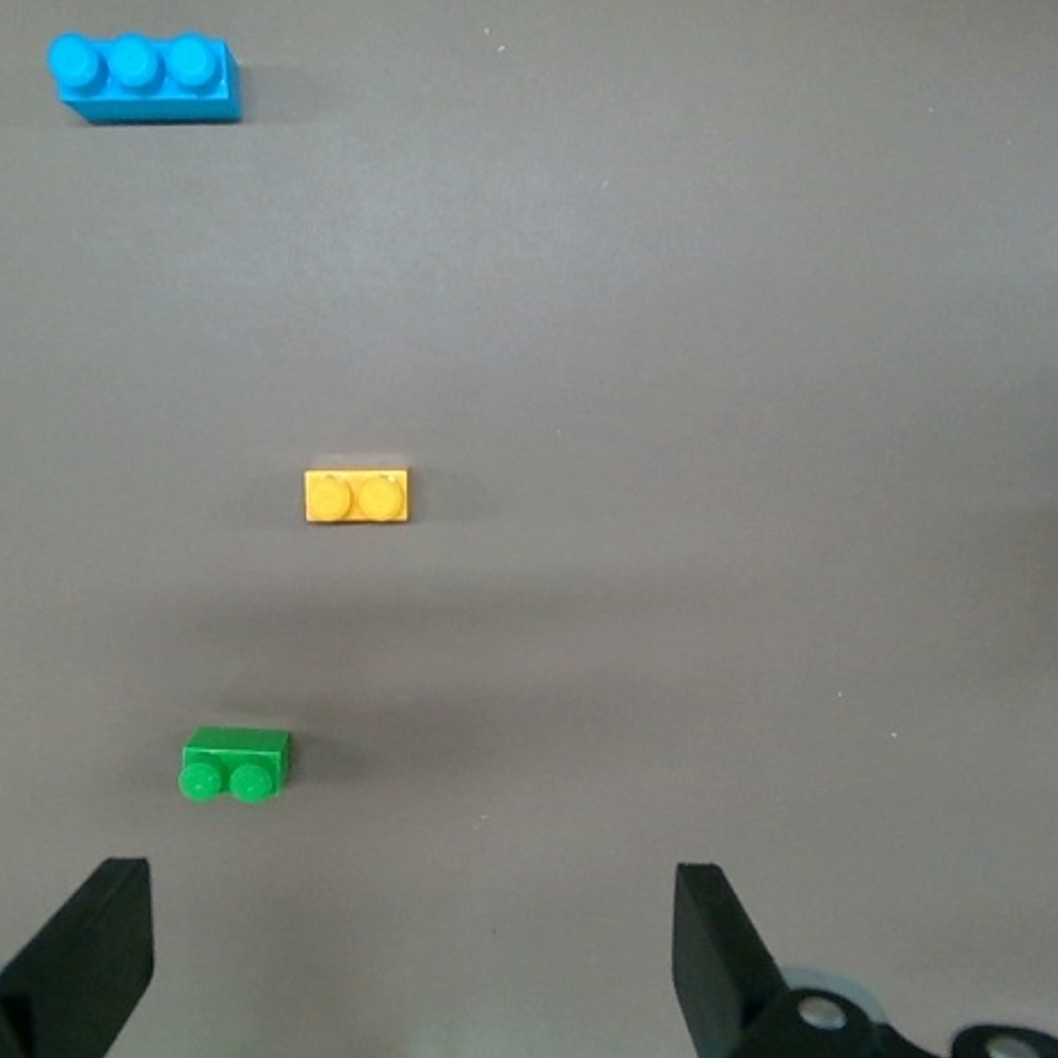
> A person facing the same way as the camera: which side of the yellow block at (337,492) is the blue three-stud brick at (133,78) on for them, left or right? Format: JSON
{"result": "left"}
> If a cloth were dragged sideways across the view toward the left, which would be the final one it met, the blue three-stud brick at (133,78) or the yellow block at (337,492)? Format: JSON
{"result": "the blue three-stud brick"}
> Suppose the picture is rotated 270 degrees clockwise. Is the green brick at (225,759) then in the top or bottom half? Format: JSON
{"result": "bottom"}
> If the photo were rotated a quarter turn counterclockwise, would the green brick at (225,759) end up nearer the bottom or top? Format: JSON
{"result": "bottom"}
